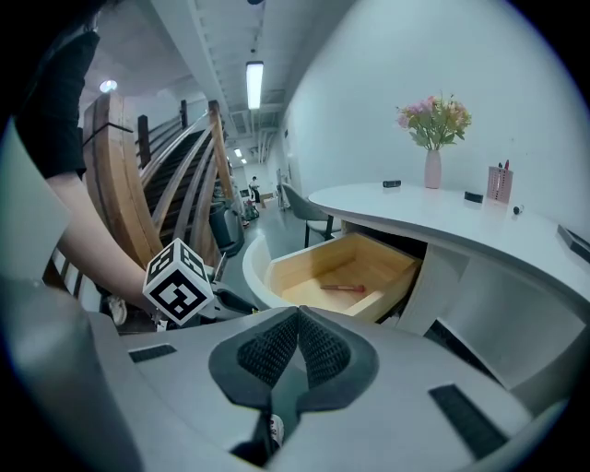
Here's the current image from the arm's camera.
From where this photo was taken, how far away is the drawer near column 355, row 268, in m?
0.423 metres
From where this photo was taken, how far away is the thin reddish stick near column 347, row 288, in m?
0.358 metres
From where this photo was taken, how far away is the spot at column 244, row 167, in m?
3.949 metres
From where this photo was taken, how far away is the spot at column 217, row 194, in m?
2.366 metres
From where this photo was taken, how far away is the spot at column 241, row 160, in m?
3.845 metres
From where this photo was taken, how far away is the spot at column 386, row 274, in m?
0.346 metres
